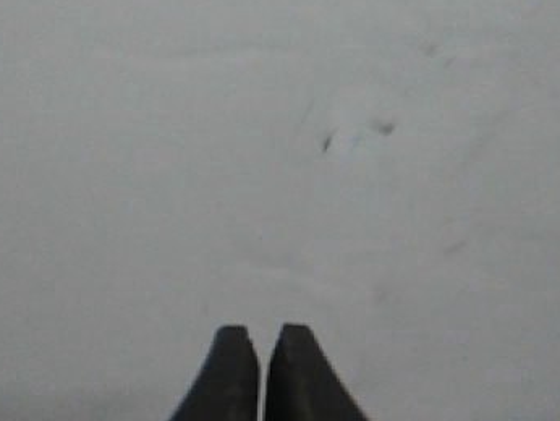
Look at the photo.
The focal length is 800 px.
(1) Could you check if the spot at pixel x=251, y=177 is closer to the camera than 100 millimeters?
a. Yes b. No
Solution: b.
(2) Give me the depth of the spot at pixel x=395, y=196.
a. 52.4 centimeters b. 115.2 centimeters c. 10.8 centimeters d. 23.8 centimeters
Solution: d.
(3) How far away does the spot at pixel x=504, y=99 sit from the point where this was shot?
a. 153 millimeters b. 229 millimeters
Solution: b.
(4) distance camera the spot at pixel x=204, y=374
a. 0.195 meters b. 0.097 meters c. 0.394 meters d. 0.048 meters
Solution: b.
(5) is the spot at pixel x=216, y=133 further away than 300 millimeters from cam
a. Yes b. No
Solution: b.
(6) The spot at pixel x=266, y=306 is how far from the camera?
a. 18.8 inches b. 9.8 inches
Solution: b.
